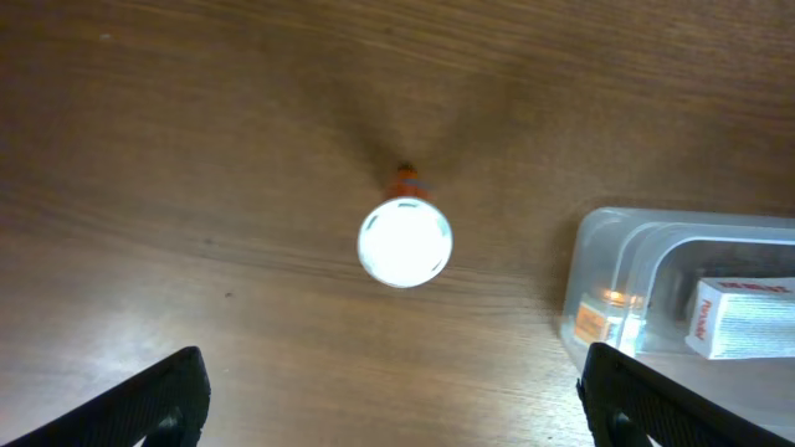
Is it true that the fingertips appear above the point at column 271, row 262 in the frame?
no
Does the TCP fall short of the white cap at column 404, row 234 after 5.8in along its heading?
no
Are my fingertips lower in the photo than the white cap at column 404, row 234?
yes
